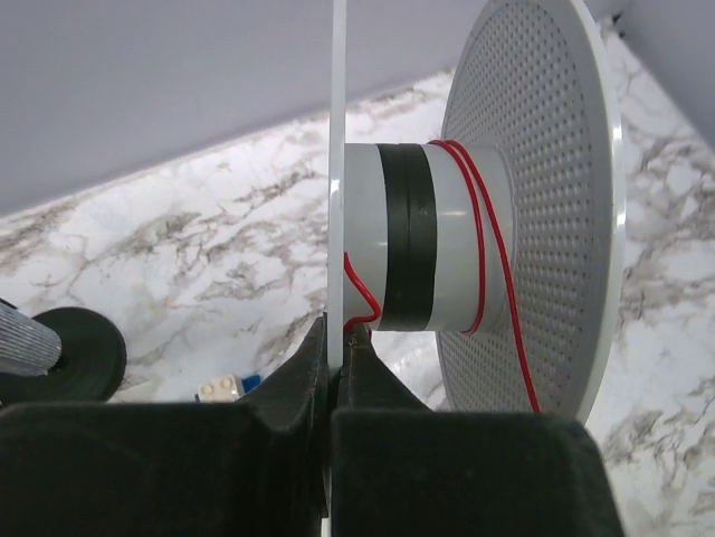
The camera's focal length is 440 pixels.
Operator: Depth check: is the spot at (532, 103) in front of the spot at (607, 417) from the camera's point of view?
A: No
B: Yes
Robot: B
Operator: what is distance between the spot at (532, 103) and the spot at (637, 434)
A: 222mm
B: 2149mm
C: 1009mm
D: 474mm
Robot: D
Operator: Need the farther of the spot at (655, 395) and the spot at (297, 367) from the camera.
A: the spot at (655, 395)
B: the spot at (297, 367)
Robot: A
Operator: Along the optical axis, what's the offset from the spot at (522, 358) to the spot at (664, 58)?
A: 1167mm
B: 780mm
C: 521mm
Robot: C
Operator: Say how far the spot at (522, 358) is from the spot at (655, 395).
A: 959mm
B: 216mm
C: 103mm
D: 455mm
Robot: D
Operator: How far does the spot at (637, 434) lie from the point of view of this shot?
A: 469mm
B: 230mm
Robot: A
